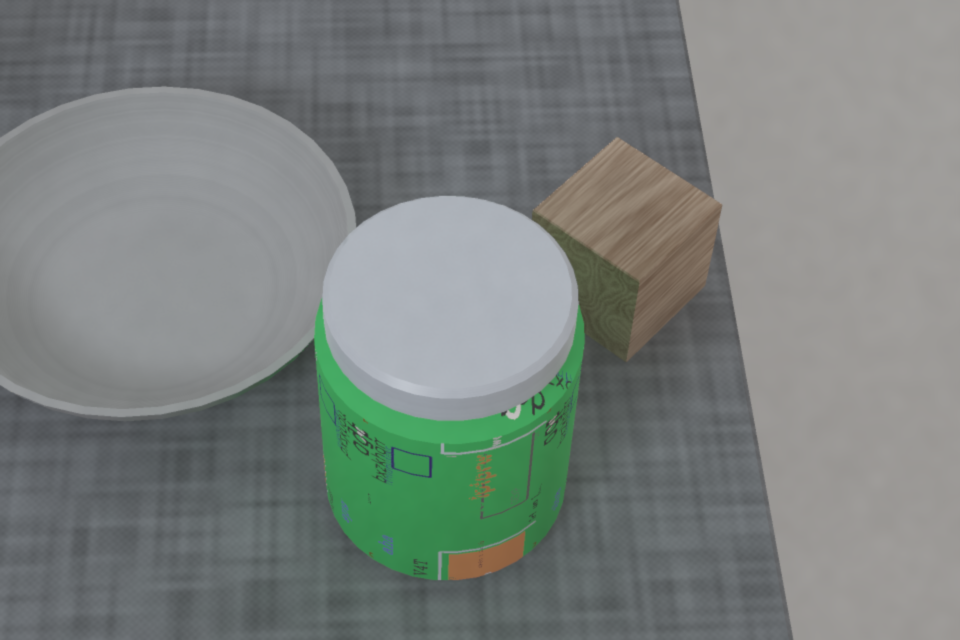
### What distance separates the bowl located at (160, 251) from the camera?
Maybe 0.632 metres.

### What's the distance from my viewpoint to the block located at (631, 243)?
The camera is 0.586 metres from the block located at (631, 243).

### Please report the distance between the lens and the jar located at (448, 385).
Its depth is about 0.476 metres.

